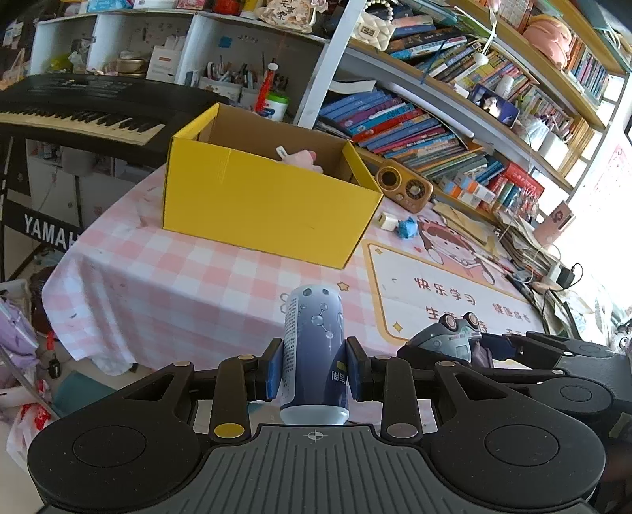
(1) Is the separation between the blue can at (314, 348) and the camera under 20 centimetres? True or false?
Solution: True.
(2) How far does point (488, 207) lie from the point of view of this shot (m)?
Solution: Somewhere near 0.921 metres.
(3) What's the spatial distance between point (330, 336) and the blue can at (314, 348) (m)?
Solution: I'd say 0.010 metres.
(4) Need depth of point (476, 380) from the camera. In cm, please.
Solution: Somewhere near 7.7 centimetres.
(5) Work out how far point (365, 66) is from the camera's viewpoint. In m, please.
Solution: The camera is 0.771 metres from point (365, 66).
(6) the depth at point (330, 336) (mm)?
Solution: Approximately 136 millimetres.
